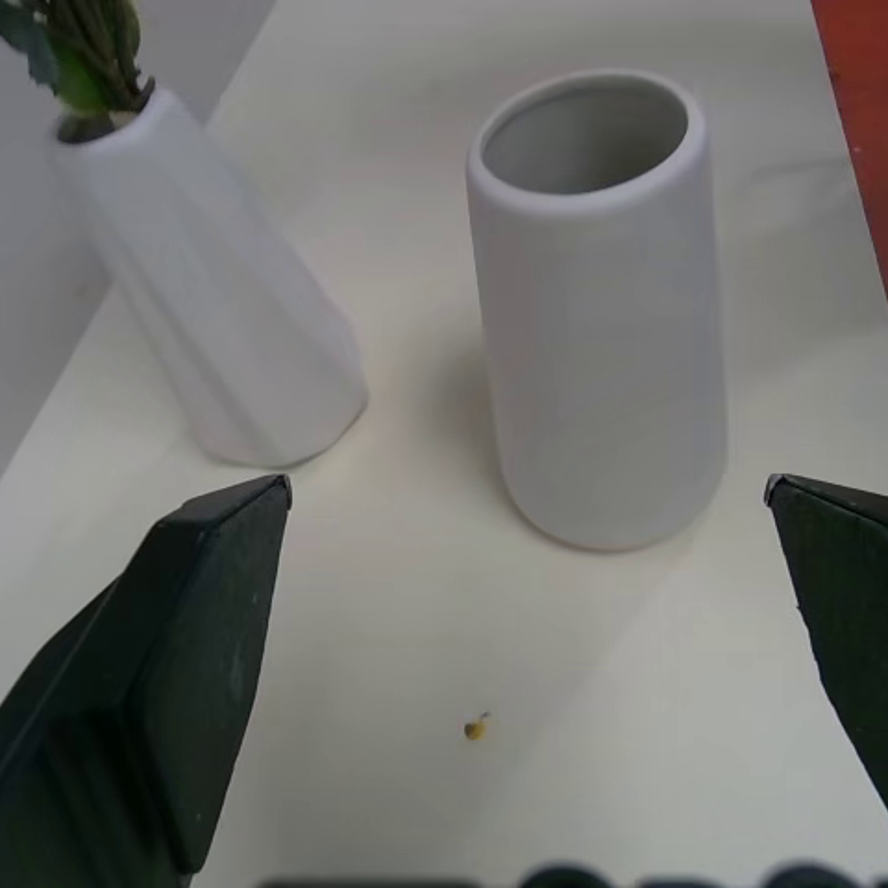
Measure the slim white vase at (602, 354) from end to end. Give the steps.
Real size: about 14.4 cm
Edges: (579, 72), (619, 548)
Size in the image = sqrt((619 - 579)^2 + (548 - 72)^2) = 478 px
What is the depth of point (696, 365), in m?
0.20
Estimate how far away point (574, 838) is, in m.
0.21
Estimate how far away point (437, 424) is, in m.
0.30
